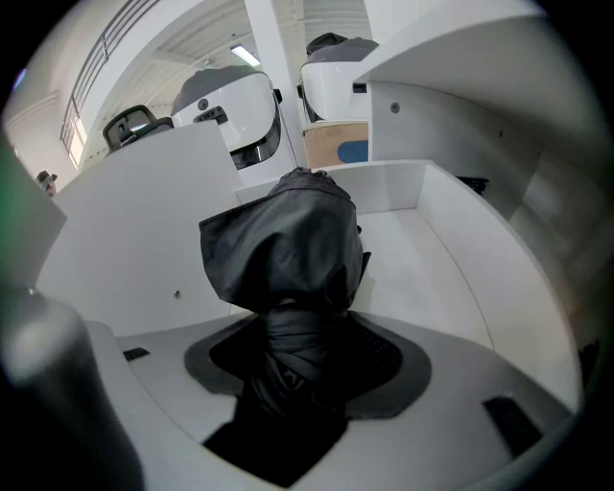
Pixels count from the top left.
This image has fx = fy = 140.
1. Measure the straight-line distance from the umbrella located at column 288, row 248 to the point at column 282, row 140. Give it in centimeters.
Approximately 78.1 centimeters
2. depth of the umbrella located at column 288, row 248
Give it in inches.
Approximately 3.2 inches
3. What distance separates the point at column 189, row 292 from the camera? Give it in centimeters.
Approximately 10.4 centimeters
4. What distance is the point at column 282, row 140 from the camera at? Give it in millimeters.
Approximately 649 millimeters
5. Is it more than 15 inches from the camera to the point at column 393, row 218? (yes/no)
No
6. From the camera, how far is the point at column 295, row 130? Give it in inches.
Approximately 34.6 inches
